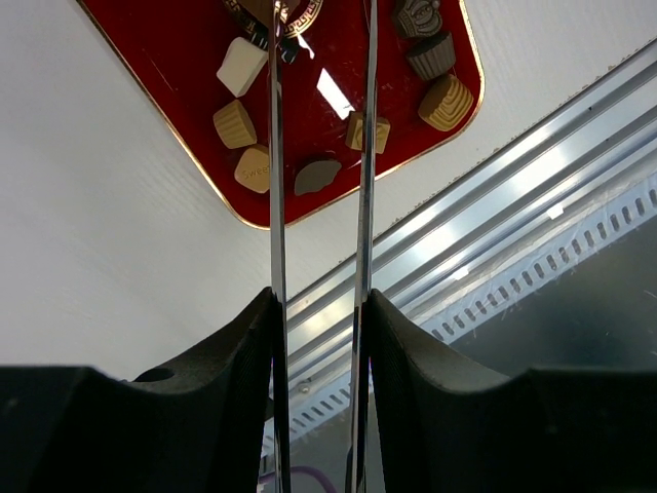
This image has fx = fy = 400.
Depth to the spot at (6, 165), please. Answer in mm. 234 mm
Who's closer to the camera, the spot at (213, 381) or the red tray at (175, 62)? the spot at (213, 381)
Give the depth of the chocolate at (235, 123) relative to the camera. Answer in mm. 223 mm
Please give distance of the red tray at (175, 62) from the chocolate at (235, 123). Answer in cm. 4.6 cm
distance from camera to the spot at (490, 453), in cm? 4.4 cm
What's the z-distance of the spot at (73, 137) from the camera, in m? 0.232 m
